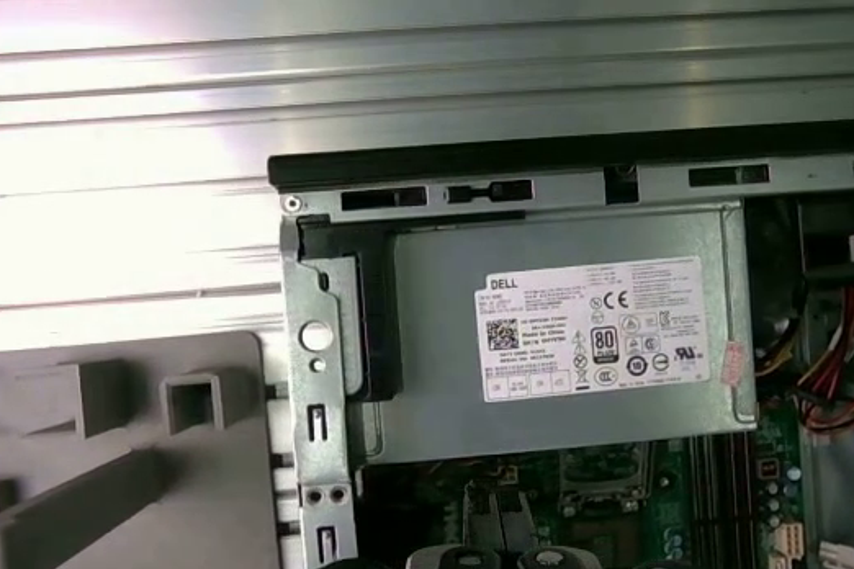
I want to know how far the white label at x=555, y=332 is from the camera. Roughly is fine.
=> Relative to the camera, the white label at x=555, y=332 sits at a depth of 9 inches.
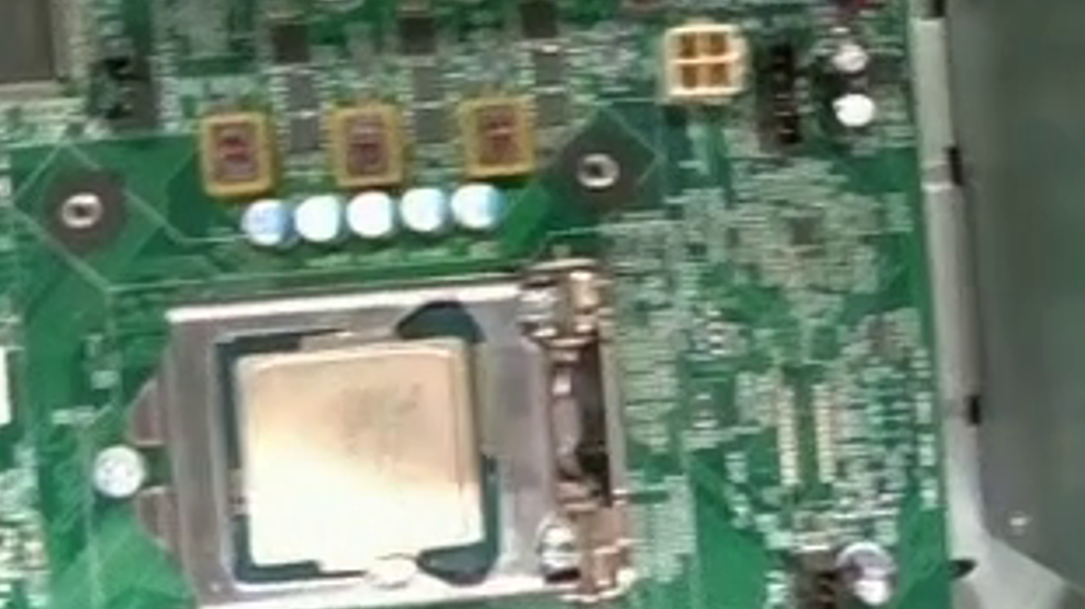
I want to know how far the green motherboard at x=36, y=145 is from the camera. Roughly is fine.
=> Relative to the camera, the green motherboard at x=36, y=145 sits at a depth of 8 inches.
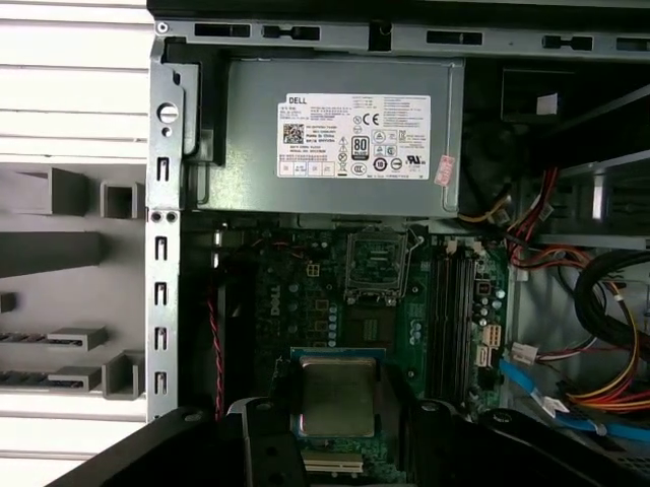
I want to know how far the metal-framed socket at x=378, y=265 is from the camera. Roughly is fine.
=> Relative to the camera, the metal-framed socket at x=378, y=265 sits at a depth of 14 inches.
